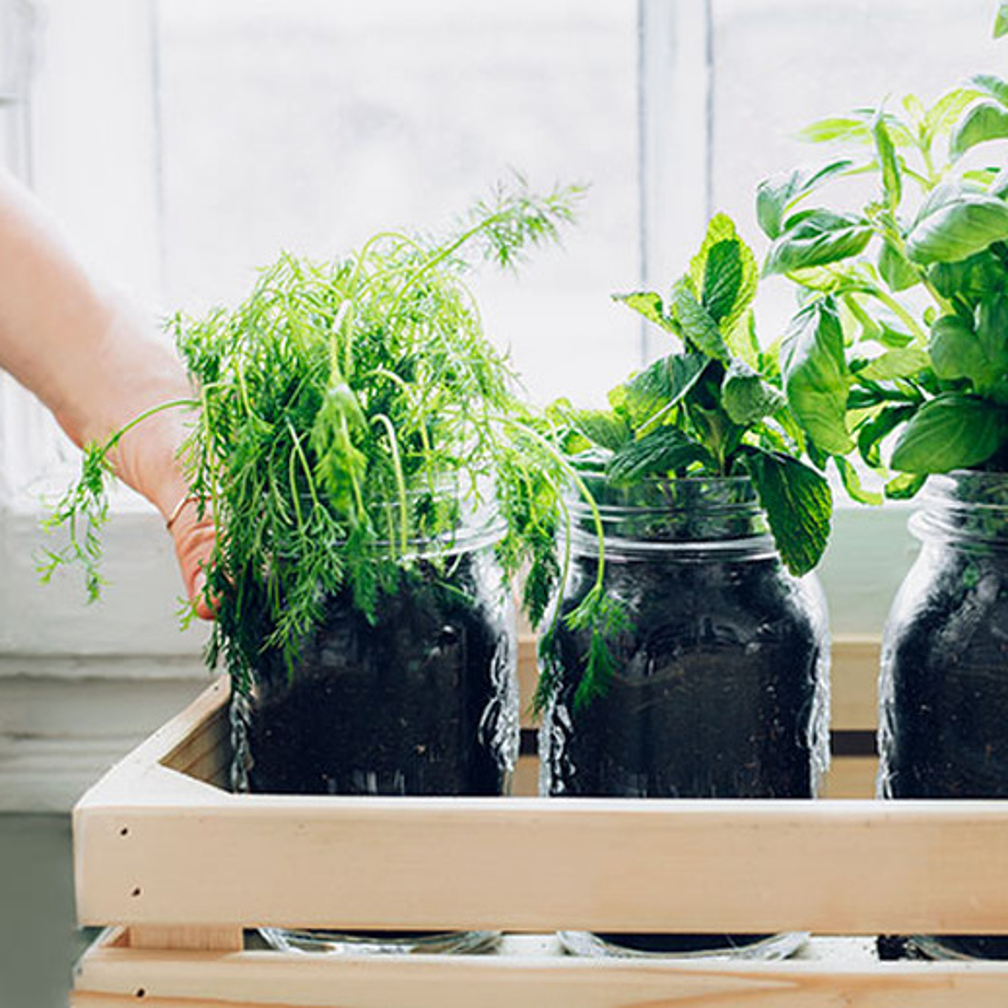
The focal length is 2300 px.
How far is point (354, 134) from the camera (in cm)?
112.8
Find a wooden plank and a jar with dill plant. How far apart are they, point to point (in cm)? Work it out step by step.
Wooden plank: at (707, 867), depth ≈ 74.1 cm
Jar with dill plant: at (369, 523), depth ≈ 76.7 cm
Difference in the image plane ≈ 15.7 cm
Depth difference = 76.7 - 74.1 = 2.6 cm
Straight-line distance = √(difference in the image plane² + depth difference²) = √(15.7² + 2.6²) = 15.9 cm
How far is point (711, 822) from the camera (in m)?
0.741
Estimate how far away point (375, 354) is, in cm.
81.0
